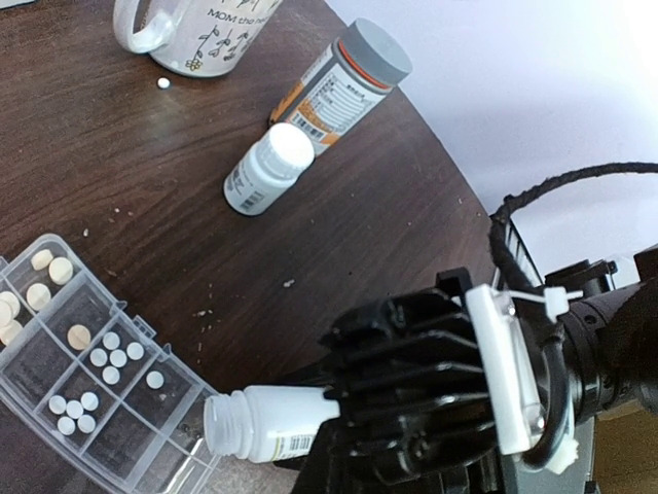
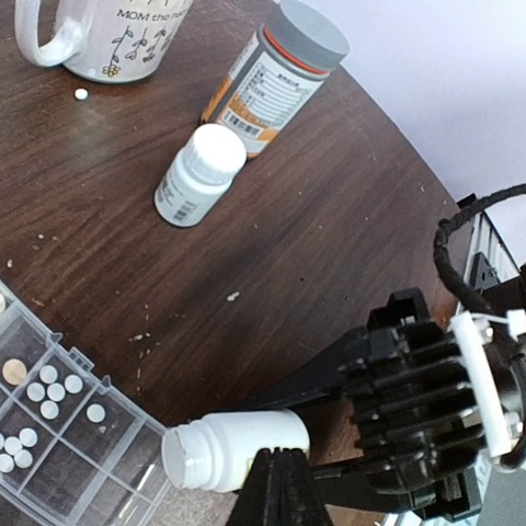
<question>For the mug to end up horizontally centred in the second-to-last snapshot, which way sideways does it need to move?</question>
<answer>right</answer>
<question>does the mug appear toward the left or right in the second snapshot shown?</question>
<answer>left</answer>
